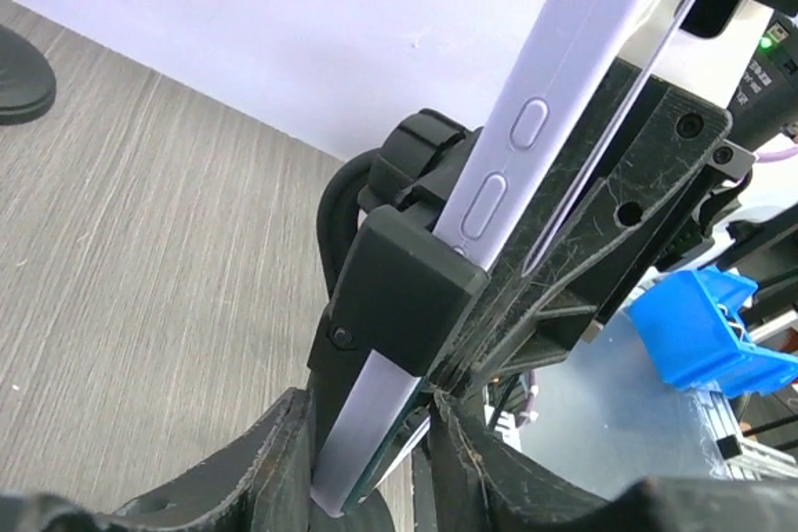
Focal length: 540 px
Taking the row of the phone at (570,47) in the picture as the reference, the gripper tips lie below it.
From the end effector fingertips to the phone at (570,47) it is 99 mm.
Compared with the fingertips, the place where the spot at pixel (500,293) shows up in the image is higher.
